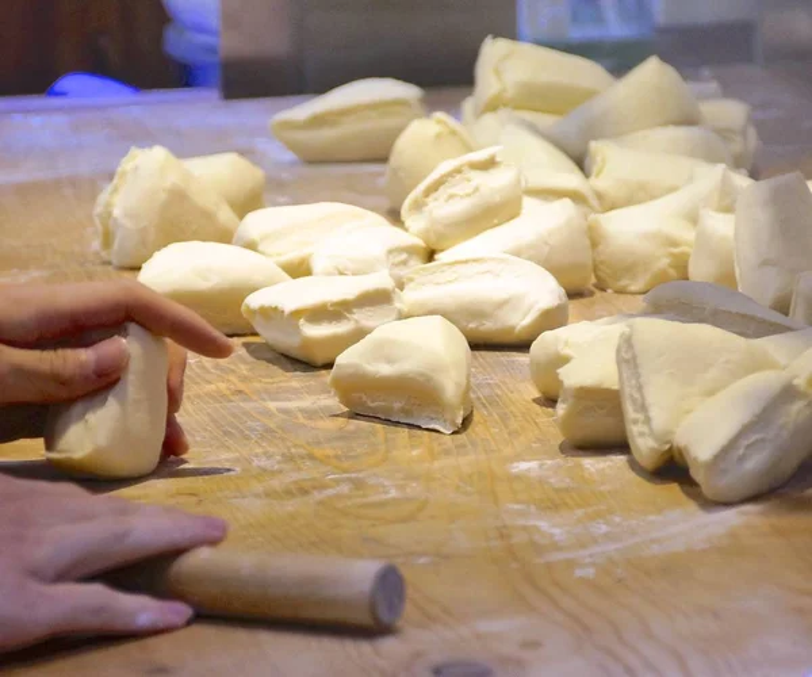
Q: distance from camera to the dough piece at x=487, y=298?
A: 97.5 centimeters
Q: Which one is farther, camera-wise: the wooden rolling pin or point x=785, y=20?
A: point x=785, y=20
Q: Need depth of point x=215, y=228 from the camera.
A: 113.6 centimeters
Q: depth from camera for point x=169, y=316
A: 79.2 centimeters
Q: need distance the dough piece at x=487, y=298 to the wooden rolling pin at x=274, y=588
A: 34.0 centimeters
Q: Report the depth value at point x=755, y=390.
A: 78.0 centimeters
